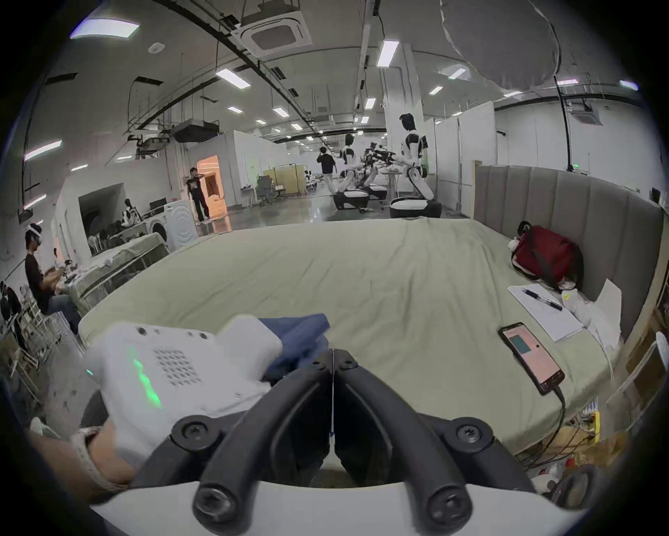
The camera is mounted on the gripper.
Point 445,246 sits 679 millimeters from the camera.
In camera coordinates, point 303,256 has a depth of 710 millimeters.
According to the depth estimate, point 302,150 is 6939 millimeters from the camera.
